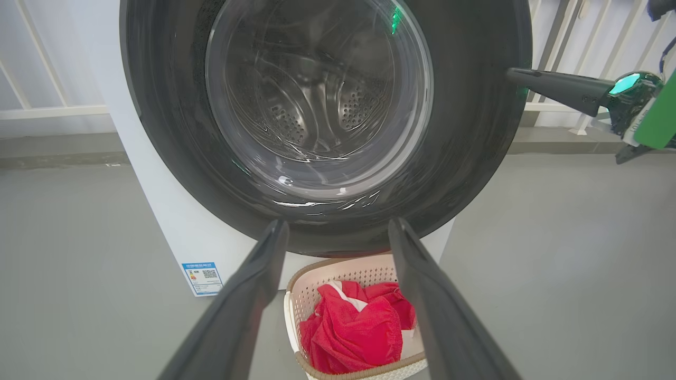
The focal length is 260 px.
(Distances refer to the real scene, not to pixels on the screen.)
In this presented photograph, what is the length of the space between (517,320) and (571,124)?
1.48 m

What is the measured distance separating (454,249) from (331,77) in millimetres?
599

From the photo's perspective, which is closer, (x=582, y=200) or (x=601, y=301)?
(x=601, y=301)

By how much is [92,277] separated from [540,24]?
2016 mm

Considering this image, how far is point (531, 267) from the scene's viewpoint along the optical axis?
68.2 cm

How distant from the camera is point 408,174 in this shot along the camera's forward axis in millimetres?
419

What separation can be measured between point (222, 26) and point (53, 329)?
70.9 centimetres

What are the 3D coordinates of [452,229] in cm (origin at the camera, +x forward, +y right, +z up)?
(81.0, 36.3, -14.0)

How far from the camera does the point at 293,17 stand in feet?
1.07

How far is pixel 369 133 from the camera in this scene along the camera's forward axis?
17.08 inches

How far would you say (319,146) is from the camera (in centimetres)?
45.2

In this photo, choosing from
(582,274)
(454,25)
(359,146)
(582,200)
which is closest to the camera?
(454,25)

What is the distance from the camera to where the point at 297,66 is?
1.239 feet

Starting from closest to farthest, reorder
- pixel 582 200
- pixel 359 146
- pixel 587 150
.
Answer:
1. pixel 359 146
2. pixel 582 200
3. pixel 587 150

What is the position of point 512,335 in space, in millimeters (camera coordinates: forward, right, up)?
(523, 362, -312)

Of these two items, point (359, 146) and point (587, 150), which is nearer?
point (359, 146)

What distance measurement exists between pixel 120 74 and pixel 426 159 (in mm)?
436

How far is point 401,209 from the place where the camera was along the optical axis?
1.422 ft

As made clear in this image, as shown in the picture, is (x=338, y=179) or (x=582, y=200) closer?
(x=338, y=179)

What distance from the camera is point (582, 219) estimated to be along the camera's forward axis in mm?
867

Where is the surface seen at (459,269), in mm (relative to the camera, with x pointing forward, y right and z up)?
(671, 319, -221)

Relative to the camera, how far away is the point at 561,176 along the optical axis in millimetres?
1135

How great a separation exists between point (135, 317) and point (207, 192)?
0.40 meters
